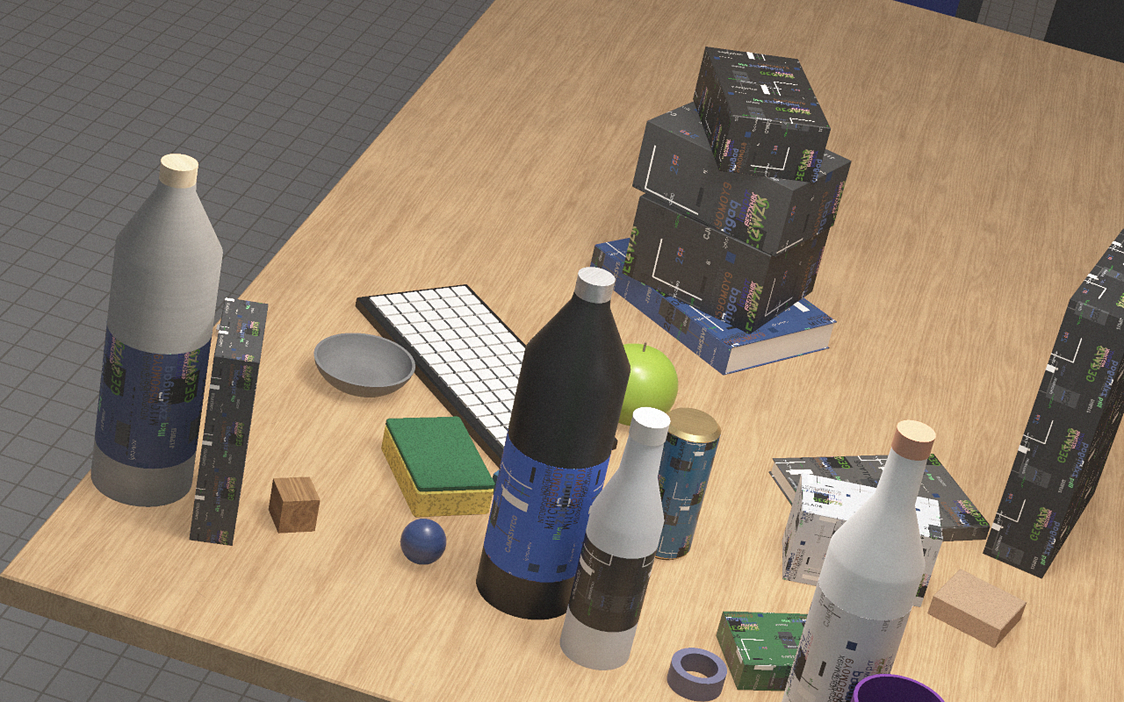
larger camera distance the box at (760, 647) or the spot at pixel (57, 10) = spot at pixel (57, 10)
greater camera distance (the spot at pixel (682, 368), the spot at pixel (618, 616)) = spot at pixel (682, 368)
sensor-to-sponge at (437, 466) distance (m) = 2.08
measured depth of the spot at pixel (286, 55) (m) = 4.35
the spot at pixel (86, 454) camera depth (m) = 3.12
viewer distance to the spot at pixel (236, 357) (m) = 1.89
